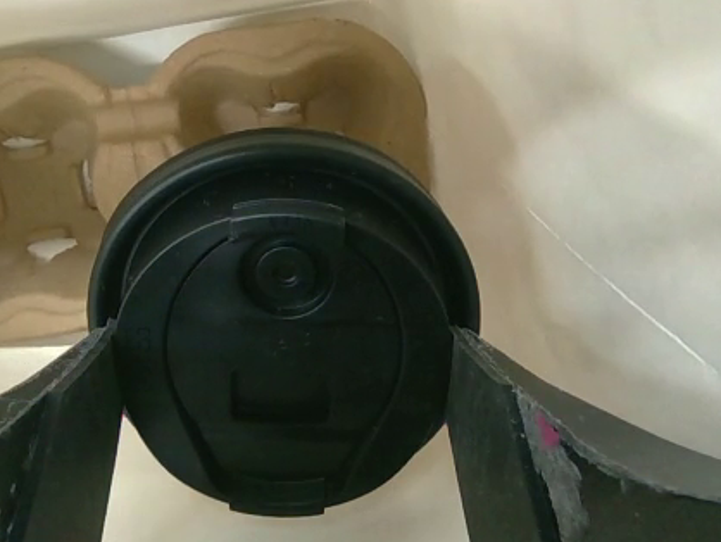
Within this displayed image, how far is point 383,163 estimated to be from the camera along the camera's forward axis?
136 mm

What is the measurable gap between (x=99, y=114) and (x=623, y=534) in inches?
8.97

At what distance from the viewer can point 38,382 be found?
4.24 inches

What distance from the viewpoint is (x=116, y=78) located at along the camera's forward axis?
27.8cm

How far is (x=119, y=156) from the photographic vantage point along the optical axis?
247 mm

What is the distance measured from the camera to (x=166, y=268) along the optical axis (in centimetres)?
12.7

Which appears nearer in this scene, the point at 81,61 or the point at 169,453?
the point at 169,453

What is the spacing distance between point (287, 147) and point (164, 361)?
50mm

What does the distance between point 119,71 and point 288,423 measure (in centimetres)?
19.8

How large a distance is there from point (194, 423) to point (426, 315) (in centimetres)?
5.5

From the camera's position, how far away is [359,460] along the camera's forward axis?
0.486ft

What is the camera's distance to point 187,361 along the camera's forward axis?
0.14 meters

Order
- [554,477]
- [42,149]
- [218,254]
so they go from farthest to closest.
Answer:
[42,149] > [218,254] > [554,477]

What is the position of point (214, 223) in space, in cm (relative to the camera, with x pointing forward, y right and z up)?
(12.5, -2.7, 0.9)

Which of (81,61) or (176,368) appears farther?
(81,61)

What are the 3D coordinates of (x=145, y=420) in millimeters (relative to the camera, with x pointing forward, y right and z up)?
(140, -46, -32)

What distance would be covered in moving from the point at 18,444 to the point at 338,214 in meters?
0.07

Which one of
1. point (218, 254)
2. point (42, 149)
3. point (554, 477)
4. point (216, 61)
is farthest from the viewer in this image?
point (42, 149)

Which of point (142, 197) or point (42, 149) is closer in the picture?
point (142, 197)

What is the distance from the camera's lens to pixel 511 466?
107mm

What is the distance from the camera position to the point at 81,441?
0.11 metres

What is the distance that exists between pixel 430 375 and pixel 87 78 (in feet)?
0.59

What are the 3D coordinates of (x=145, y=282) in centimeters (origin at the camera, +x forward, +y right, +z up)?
(12.8, -4.2, -0.2)
